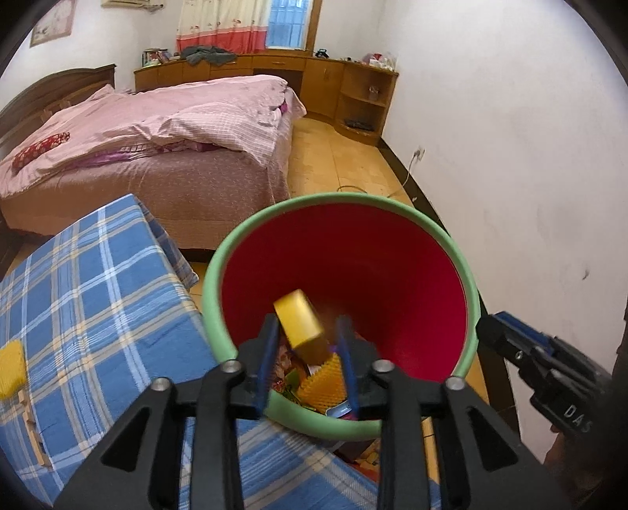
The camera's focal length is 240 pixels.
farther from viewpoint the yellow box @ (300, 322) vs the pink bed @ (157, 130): the pink bed
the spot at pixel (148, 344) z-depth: 0.147 m
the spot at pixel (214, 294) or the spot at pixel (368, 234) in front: the spot at pixel (214, 294)
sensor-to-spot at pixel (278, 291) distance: 0.288 m
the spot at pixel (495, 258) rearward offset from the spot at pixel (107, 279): 0.611 m
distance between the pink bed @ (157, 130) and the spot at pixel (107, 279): 0.612 m
